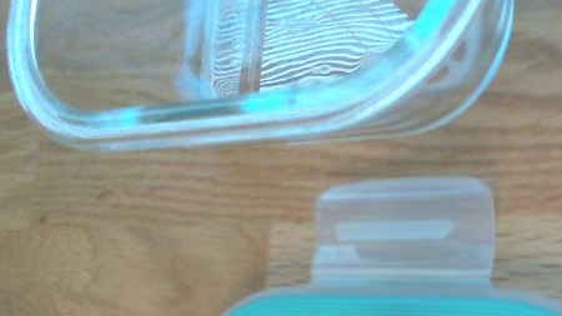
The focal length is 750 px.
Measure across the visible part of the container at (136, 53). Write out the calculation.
True size ~ 12.3 cm
Edges: (9, 53), (502, 53)
Size in the image = 502 - 9 = 493 px
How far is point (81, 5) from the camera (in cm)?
26.0
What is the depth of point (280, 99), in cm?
15.1
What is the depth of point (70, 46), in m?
0.260
